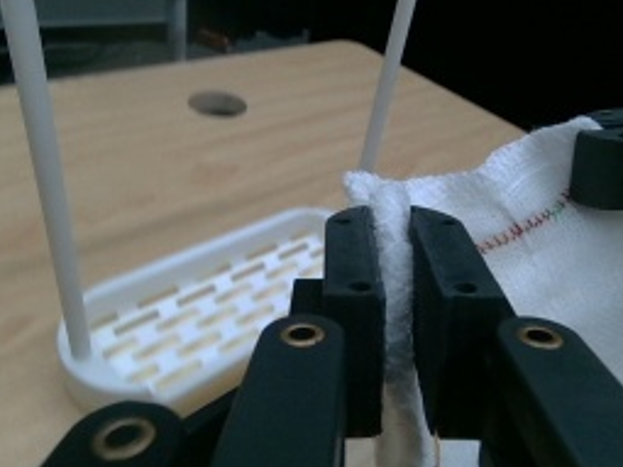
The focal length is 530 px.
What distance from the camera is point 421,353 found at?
0.084 meters

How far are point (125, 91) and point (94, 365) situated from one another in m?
0.296

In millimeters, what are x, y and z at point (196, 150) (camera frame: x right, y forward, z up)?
(-84, 393, 61)

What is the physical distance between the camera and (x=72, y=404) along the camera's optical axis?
0.736 ft

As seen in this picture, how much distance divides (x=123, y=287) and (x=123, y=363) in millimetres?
39

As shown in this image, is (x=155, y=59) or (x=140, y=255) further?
(x=155, y=59)

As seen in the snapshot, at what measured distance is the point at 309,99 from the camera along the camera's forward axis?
19.53 inches

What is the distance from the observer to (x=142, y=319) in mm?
248

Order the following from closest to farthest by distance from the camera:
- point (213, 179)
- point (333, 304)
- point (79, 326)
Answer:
point (333, 304) < point (79, 326) < point (213, 179)

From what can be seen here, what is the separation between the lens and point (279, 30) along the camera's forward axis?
256.2cm

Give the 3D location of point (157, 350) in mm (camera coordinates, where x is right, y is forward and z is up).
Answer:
(-67, 236, -51)

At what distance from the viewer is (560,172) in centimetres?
14.9

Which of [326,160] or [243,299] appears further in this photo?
[326,160]

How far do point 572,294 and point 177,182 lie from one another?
279mm

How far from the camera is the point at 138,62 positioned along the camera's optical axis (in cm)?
199.2

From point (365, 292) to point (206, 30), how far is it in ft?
7.918

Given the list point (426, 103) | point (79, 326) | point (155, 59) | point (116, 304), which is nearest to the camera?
point (79, 326)

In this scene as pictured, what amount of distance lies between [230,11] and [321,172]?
215.6 centimetres

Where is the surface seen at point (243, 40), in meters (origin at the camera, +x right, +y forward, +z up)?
(-0.311, 2.419, 0.886)

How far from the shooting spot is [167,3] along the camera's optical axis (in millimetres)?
1691

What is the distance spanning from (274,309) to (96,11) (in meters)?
1.619

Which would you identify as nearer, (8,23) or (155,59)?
(8,23)

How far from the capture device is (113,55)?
6.579 ft
